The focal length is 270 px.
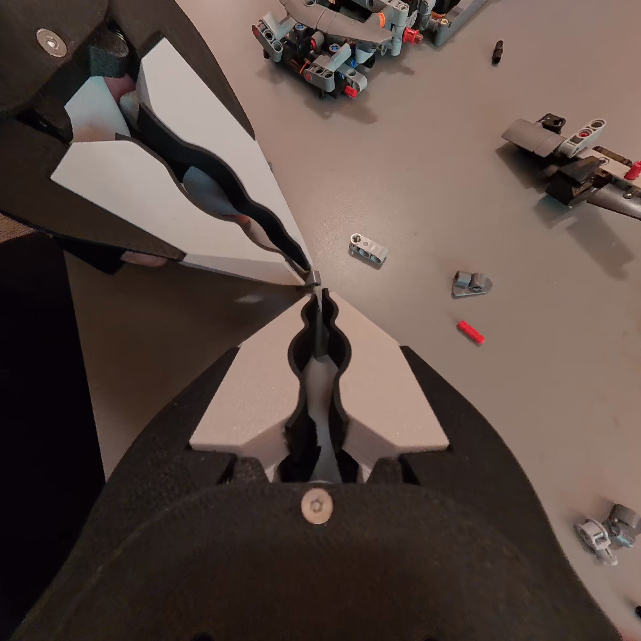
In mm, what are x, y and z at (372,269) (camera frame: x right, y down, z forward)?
(32, -31, 163)

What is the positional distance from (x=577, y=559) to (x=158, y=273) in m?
0.27

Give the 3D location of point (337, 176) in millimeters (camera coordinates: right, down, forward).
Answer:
(11, -96, 179)

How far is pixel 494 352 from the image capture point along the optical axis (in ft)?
0.49

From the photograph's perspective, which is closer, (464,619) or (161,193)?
(464,619)

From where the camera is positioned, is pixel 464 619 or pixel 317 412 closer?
pixel 464 619

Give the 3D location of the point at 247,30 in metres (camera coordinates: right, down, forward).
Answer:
(-0.058, -0.229, 0.213)

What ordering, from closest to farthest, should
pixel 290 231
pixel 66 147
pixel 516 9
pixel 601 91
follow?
pixel 66 147, pixel 290 231, pixel 601 91, pixel 516 9

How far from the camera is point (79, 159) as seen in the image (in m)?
0.08

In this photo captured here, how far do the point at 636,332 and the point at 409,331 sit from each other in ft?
0.41

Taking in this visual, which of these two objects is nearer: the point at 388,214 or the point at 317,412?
the point at 317,412

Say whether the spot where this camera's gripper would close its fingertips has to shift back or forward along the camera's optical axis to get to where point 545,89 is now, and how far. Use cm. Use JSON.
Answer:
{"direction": "forward", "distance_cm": 3.7}

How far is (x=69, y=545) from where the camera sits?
135 mm

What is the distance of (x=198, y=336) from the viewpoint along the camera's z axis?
0.514 feet

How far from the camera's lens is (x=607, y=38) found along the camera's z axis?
0.651ft

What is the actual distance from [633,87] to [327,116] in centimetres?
21.4

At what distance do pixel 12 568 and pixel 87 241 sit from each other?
0.17m

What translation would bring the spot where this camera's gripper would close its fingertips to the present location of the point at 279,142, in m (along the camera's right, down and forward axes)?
(-0.029, -0.109, 0.035)

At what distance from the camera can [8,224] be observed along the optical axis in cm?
104.8

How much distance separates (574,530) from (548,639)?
0.14m

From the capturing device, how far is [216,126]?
0.349ft

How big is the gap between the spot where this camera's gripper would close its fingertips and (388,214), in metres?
0.07

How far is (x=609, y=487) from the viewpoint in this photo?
0.13 meters

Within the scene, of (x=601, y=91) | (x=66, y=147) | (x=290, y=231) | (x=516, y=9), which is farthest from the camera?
(x=516, y=9)

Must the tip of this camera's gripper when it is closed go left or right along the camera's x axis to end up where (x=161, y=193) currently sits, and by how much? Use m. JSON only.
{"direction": "left", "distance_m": 0.058}

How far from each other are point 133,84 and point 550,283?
223 millimetres

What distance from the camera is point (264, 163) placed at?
0.12 m
